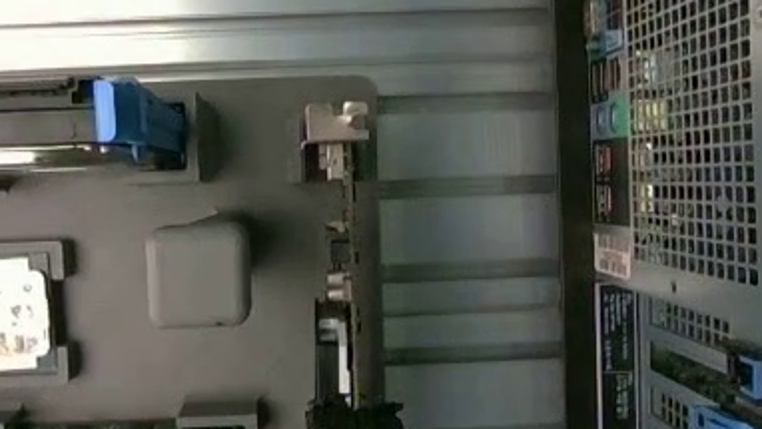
<question>I need the plain grey block at pixel [196, 270] at the gpu. Do I move it left or right in the picture?
(A) right (B) left</question>
<answer>(A) right</answer>
<question>The plain grey block at pixel [196, 270] doesn't move. Which way, right or left, does the silver bracket need to travel in the image to reach it?
(A) right (B) left</question>
<answer>(B) left</answer>
<question>Is the 7 centimetres finger gap too small to fit the plain grey block at pixel [196, 270]?
(A) No (B) Yes</question>
<answer>(A) No</answer>
<question>can you tell me if the gpu is down or up from the silver bracket in the picture?
(A) up (B) down</question>
<answer>(B) down</answer>
<question>If the robot picked up the plain grey block at pixel [196, 270] and carried it over to the silver bracket, would it move up or down in the image?
(A) down (B) up</question>
<answer>(B) up</answer>
